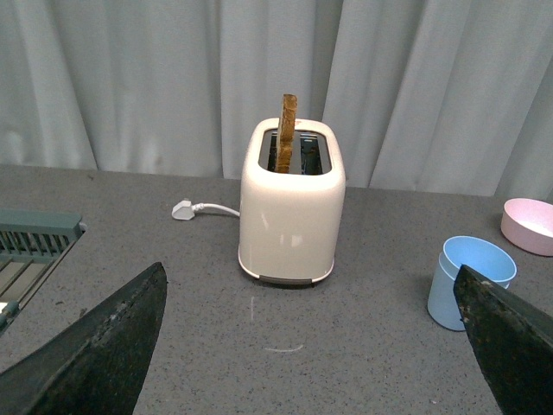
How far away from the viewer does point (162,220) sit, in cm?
59.0

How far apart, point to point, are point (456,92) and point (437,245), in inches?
11.0

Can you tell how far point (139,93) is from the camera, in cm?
64.9

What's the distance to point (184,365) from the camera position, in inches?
14.7

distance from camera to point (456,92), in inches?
24.0

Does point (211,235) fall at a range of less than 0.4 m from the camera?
No

